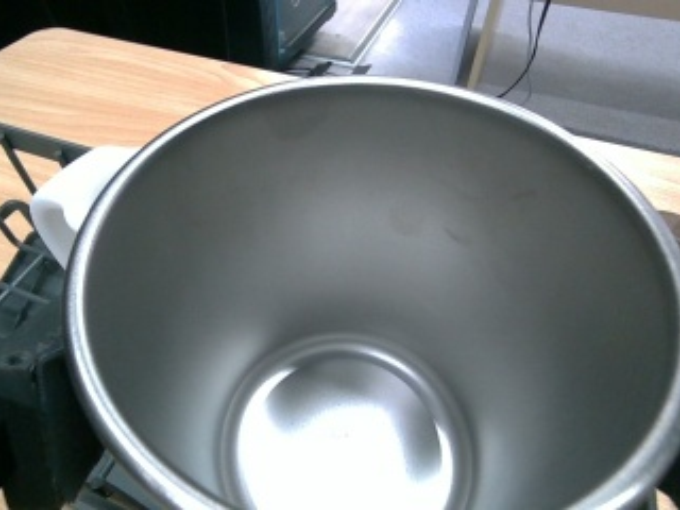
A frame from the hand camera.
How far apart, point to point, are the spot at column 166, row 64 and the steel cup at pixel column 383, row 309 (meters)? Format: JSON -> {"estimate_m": 0.365}
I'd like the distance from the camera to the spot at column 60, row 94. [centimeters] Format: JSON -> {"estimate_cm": 36.4}
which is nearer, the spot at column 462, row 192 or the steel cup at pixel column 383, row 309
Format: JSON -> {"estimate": "spot at column 462, row 192"}
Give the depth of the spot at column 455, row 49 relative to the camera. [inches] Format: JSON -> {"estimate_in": 71.5}
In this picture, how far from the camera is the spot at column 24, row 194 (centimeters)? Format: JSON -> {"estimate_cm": 28.7}
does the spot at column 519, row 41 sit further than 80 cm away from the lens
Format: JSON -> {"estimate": true}
